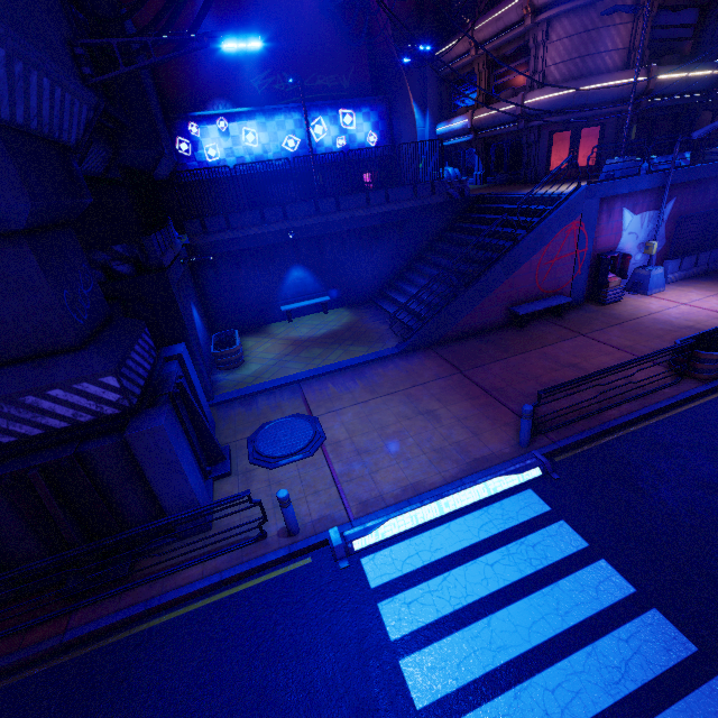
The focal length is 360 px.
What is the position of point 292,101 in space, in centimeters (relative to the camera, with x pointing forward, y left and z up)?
(2050, 381, 1470)

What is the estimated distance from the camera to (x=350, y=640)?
17.9 feet

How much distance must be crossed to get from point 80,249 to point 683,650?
11808mm

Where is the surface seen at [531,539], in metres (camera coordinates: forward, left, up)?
(6.52, -3.13, -3.27)

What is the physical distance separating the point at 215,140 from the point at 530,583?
2317 centimetres

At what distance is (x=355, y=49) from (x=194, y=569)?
25.8 metres

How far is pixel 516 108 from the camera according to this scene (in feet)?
68.4

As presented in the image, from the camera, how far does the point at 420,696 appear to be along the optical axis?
15.7 feet

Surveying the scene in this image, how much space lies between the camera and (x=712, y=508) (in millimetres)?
6590

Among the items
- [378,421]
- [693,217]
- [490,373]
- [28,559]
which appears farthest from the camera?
[693,217]

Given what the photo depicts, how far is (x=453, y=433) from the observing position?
9.03 meters

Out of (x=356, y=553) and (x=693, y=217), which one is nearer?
(x=356, y=553)

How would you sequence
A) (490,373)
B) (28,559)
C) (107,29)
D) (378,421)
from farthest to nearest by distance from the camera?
(107,29) > (490,373) > (378,421) > (28,559)

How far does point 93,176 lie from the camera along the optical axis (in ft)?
41.3

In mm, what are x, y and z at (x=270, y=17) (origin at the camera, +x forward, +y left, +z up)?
(18766, 4603, 17857)

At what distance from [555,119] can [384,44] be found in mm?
11157

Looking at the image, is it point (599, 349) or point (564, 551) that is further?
point (599, 349)

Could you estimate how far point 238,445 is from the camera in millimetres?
9703

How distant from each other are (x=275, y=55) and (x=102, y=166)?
12.6m

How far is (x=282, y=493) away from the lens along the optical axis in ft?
21.5

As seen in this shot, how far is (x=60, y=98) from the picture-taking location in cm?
567

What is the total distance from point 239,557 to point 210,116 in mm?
21330

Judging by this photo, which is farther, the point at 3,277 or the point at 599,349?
the point at 599,349
